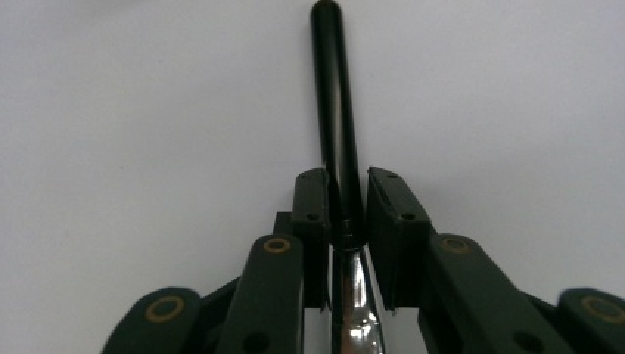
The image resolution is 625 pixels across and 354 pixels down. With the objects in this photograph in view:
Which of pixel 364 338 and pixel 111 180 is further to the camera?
pixel 111 180

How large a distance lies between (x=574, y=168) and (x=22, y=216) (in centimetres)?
19.4

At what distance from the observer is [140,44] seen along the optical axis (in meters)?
0.117

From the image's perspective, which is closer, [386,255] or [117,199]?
[386,255]

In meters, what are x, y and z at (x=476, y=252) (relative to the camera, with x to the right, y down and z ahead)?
(0.034, 0.016, 0.066)

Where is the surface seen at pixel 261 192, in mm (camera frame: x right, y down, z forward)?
(-18, 5, 112)

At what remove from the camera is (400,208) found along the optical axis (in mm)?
73

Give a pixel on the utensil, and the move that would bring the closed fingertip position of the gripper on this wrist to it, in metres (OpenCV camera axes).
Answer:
[335,111], offset (-0.003, -0.026, -0.023)

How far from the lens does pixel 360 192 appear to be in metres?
0.096

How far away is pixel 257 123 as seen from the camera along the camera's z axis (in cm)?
11.3

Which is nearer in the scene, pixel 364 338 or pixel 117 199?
pixel 364 338

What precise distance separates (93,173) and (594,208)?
174 mm

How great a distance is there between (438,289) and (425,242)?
12 millimetres

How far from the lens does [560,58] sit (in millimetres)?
110

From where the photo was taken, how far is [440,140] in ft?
0.361

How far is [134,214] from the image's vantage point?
0.371 feet

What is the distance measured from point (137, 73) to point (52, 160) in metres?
0.045

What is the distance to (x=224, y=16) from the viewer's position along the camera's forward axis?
0.381 feet
